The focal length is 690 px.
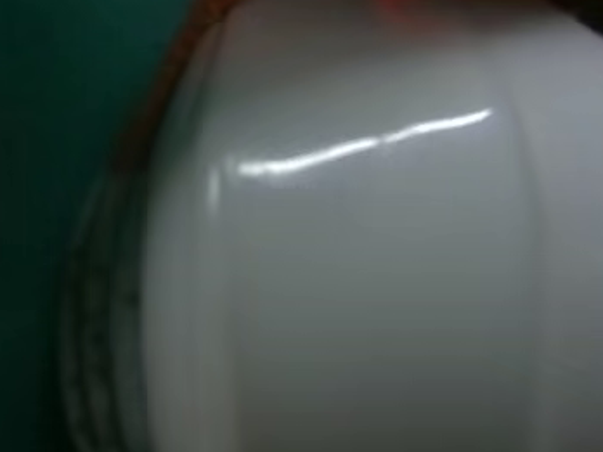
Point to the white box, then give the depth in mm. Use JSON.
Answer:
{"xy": [449, 319], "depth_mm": 56}

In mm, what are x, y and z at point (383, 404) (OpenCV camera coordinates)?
(6, 14, 55)

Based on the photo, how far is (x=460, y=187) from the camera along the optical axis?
6.1cm

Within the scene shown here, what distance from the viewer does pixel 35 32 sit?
4.3 centimetres

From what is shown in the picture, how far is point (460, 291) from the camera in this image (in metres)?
0.06

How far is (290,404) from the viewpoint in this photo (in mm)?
52

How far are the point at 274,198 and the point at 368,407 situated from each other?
0.02 m

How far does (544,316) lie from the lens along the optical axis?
2.08 inches

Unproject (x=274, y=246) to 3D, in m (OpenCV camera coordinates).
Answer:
(-0.002, 0.002, 0.057)

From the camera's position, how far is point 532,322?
0.05 m

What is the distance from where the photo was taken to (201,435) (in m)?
0.05

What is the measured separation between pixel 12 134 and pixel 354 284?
0.03m

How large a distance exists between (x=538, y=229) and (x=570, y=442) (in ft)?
0.06

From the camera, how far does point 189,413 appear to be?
53 mm
